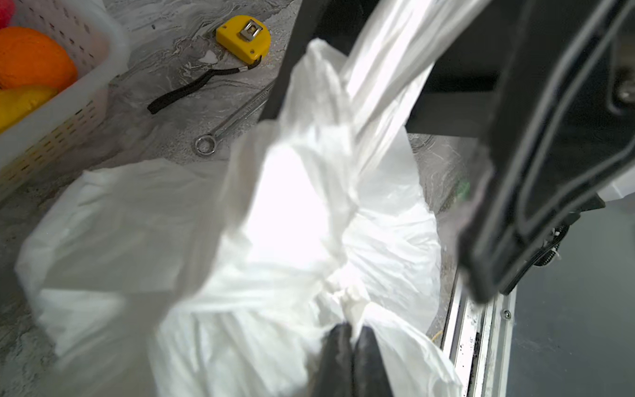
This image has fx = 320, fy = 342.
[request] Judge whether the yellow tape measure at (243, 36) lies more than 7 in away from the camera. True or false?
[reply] true
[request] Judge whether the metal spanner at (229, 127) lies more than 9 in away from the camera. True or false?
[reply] true
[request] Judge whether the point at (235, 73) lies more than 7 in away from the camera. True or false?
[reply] true
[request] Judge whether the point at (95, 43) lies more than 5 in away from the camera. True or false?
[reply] true
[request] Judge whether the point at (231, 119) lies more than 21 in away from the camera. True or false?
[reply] false
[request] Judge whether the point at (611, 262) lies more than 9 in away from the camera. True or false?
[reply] true
